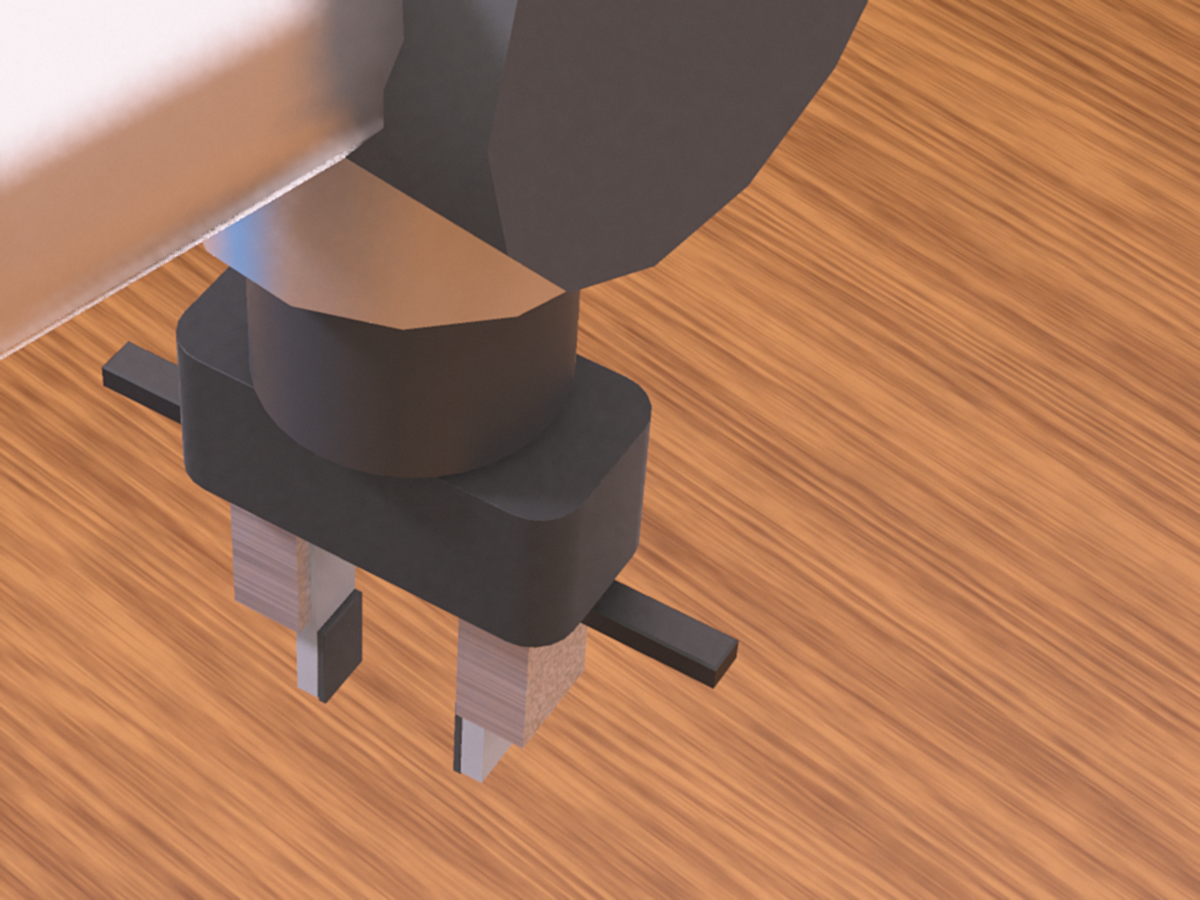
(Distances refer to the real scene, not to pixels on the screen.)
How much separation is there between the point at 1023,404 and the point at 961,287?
10.6 centimetres

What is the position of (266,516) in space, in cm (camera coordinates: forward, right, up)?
(57.9, -5.9, -1.2)

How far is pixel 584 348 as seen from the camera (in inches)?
79.76

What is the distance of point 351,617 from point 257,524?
0.123 ft

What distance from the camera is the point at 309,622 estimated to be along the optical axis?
2.027 ft

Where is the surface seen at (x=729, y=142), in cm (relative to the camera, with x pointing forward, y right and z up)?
(48.1, 1.9, 4.5)

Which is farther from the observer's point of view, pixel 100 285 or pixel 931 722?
pixel 931 722

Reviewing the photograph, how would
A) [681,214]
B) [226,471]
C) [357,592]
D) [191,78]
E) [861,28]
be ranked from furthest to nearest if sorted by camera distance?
[861,28] > [357,592] > [226,471] > [681,214] > [191,78]

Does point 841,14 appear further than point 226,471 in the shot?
No

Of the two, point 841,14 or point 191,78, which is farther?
point 841,14

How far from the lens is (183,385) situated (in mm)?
569

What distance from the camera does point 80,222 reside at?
0.384 meters

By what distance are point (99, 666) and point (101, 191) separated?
1474 millimetres

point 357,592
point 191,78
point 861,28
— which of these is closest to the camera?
point 191,78

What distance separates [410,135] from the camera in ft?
1.422

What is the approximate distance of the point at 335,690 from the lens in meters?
0.635

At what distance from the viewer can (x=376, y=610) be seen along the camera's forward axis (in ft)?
6.147

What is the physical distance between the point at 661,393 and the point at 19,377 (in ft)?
1.288

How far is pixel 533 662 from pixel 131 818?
3.996 feet

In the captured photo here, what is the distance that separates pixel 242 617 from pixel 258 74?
1.479 m

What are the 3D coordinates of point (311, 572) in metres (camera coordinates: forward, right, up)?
(0.607, -0.054, -0.023)

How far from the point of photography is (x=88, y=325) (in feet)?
6.613

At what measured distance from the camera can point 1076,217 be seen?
213.2 centimetres
